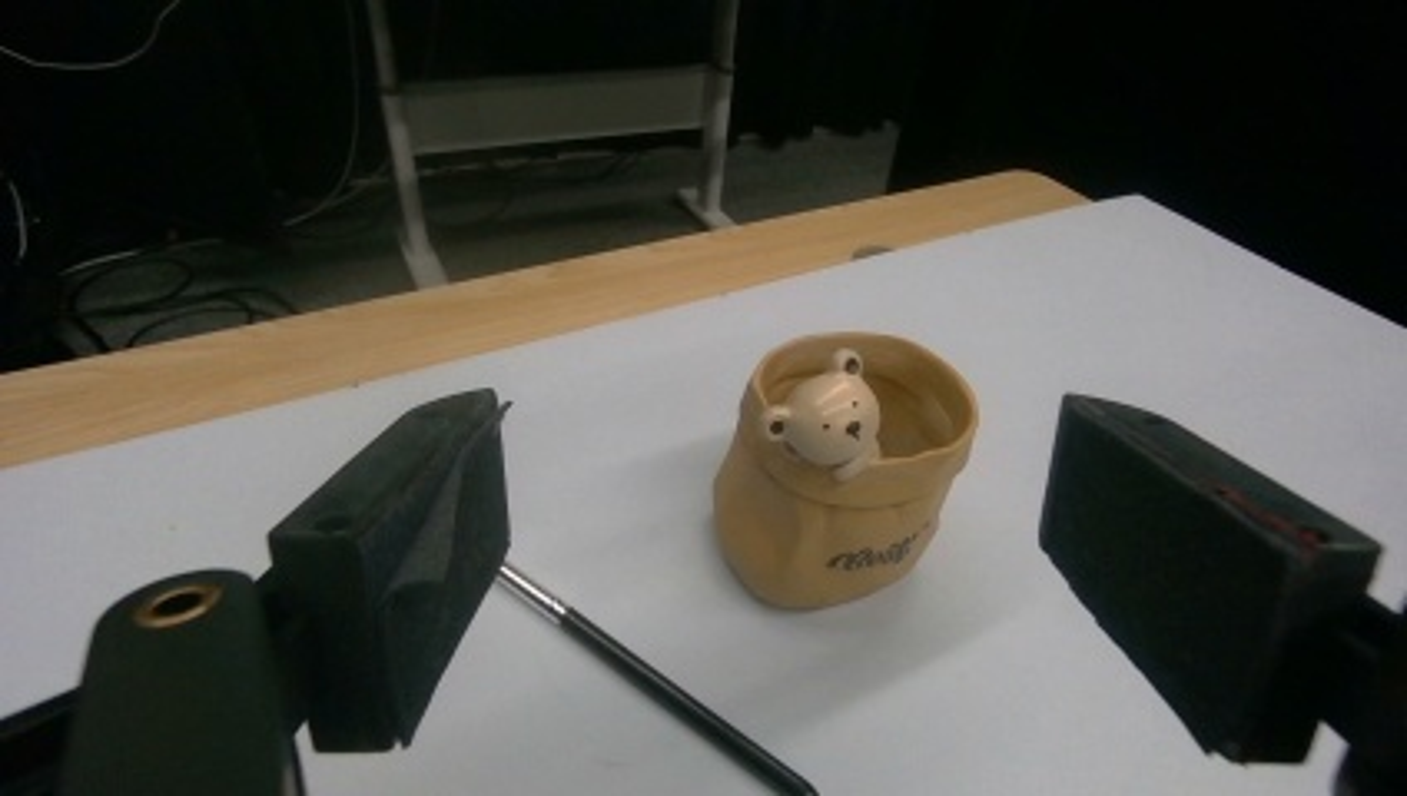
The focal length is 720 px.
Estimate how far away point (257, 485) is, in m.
0.285
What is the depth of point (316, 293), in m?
1.526
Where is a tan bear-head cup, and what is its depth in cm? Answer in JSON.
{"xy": [857, 412], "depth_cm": 20.1}
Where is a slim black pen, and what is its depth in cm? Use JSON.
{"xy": [671, 698], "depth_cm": 23.2}
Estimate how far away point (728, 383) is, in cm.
35.8
